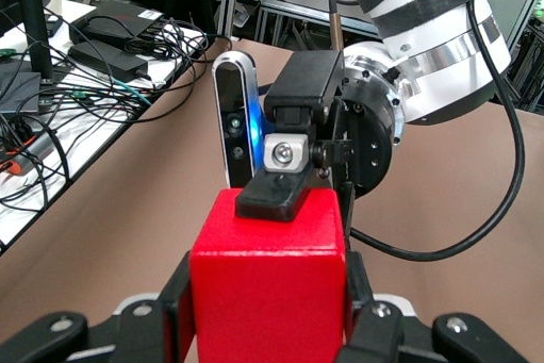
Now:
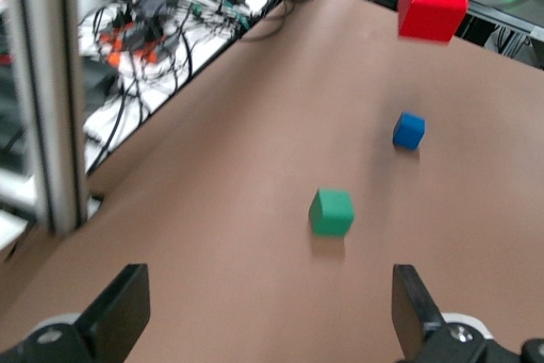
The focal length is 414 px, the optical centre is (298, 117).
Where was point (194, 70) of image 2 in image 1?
[72, 173]
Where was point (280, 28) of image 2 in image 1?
[188, 96]
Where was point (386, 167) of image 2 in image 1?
hidden
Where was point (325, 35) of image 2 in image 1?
hidden
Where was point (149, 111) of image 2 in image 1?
[2, 243]
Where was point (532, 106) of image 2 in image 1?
[470, 144]
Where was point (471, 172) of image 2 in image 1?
[409, 245]
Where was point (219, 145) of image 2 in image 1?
[95, 276]
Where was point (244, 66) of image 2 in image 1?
[138, 156]
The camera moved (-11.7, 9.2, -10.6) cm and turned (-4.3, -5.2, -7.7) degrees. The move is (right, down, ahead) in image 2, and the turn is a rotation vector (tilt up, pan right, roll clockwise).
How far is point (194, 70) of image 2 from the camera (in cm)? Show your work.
Same point in image 1: (72, 173)
Lens distortion: small
Without the rotation = (72, 173) rotated by (4.3, 5.2, 7.7) degrees = (116, 113)
Disparity in x = 116 - 194 = -78 px
Pixels from centre = 116 - 298 = -182 px
Depth = (focal length · move right - pixels from centre · move ahead) / disparity = (414 · (-11.7) - (-182) · (-10.6)) / (-78) = (-4843.8 - 1929.2) / (-78) = -6773 / (-78) = 86.8 cm
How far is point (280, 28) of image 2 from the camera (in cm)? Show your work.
Same point in image 1: (188, 96)
Lens distortion: small
Without the rotation = (188, 96) rotated by (4.3, 5.2, 7.7) degrees = (232, 54)
Disparity in x = 232 - 280 = -48 px
Pixels from centre = 232 - 298 = -66 px
Depth = (focal length · move right - pixels from centre · move ahead) / disparity = (414 · (-11.7) - (-66) · (-10.6)) / (-48) = (-4843.8 - 699.6) / (-48) = -5543.4 / (-48) = 115.5 cm
